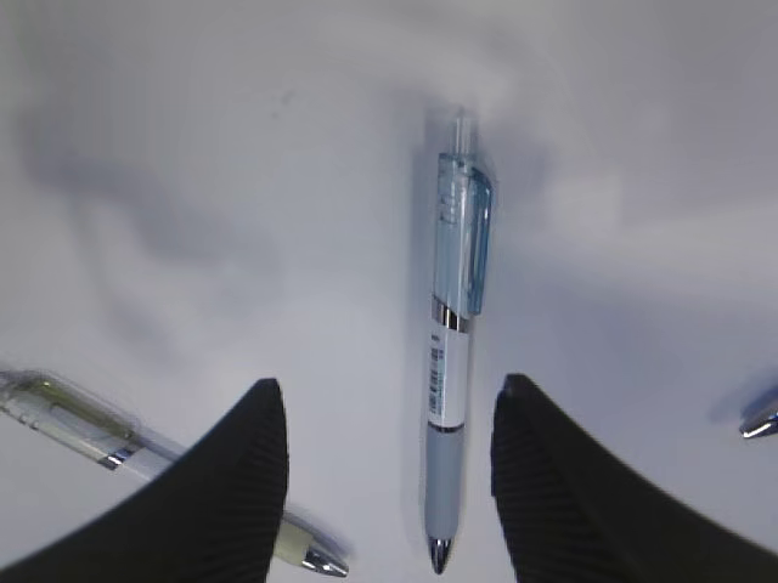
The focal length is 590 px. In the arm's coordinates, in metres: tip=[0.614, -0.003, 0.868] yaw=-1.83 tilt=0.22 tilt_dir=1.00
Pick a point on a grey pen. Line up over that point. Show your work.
Grey pen: at (463, 211)
Spot straight below the gripper: (426, 276)
Offset right in the image: about 0.010 m
Offset up in the image: about 0.020 m
Image right, in the arm's axes = (cos(yaw), sin(yaw)) = (cos(-1.83), sin(-1.83)) = (-0.256, -0.967)
Image up, in the arm's axes = (-sin(yaw), cos(yaw)) = (0.967, -0.256)
Move = offset right * image right + offset up * image up = 0.010 * (-0.256, -0.967) + 0.020 * (0.967, -0.256) = (0.017, -0.015) m
Target = tip + move = (0.614, -0.003) + (0.017, -0.015) = (0.631, -0.018) m
Distance to move = sqrt(0.017^2 + (-0.015)^2) = 0.023 m
Lined up to begin with (within 0.02 m)? 0.023 >= 0.02, so no
